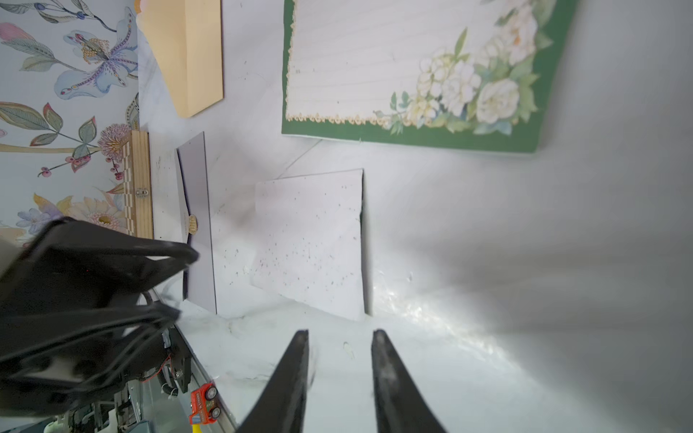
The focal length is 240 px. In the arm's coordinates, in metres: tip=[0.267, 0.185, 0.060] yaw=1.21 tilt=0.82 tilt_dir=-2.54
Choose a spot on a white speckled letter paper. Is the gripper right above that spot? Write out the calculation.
White speckled letter paper: at (311, 239)
Where the gripper would land: (402, 303)
Gap right in the picture ~ -0.074 m
Gap up in the picture ~ 0.026 m
Picture right, in the arm's axes = (cos(yaw), sin(yaw)) = (cos(1.21), sin(1.21)) = (0.353, 0.936)
Picture up, in the arm's axes = (-sin(yaw), cos(yaw)) = (-0.936, 0.353)
Move = gap right * picture right + gap up * picture up = -0.074 * (0.353, 0.936) + 0.026 * (-0.936, 0.353) = (-0.050, -0.060) m
Goal = tip + move = (0.267, 0.185) + (-0.050, -0.060) = (0.217, 0.125) m
Distance to move = sqrt((-0.050)**2 + (-0.060)**2) = 0.078 m
Lined up (within 0.02 m)? 0.078 >= 0.02, so no
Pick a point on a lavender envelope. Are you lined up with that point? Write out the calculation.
Lavender envelope: at (197, 195)
Where the gripper would land: (402, 303)
Gap right in the picture ~ -0.301 m
Gap up in the picture ~ 0.058 m
Picture right, in the arm's axes = (cos(yaw), sin(yaw)) = (cos(1.21), sin(1.21)) = (0.353, 0.936)
Picture up, in the arm's axes = (-sin(yaw), cos(yaw)) = (-0.936, 0.353)
Move = gap right * picture right + gap up * picture up = -0.301 * (0.353, 0.936) + 0.058 * (-0.936, 0.353) = (-0.161, -0.261) m
Goal = tip + move = (0.267, 0.185) + (-0.161, -0.261) = (0.106, -0.076) m
Distance to move = sqrt((-0.161)**2 + (-0.261)**2) = 0.307 m
Lined up (within 0.02 m)? 0.307 >= 0.02, so no
